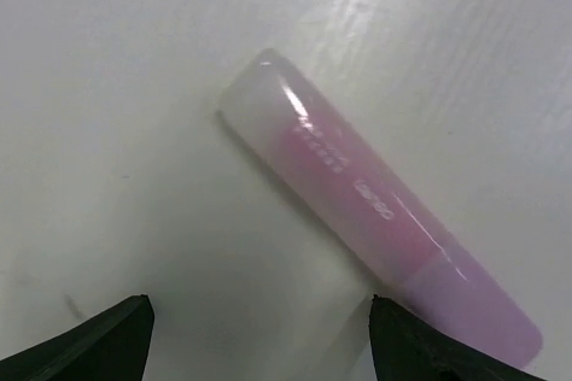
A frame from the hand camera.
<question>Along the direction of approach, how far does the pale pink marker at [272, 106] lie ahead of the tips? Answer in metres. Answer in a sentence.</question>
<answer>The fingertips would come level with the pale pink marker at [272, 106] after a forward move of 0.036 meters.</answer>
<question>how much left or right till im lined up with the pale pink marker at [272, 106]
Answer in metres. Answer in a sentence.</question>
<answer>The left/right gap between the gripper fingers and the pale pink marker at [272, 106] measures 0.005 meters right.</answer>
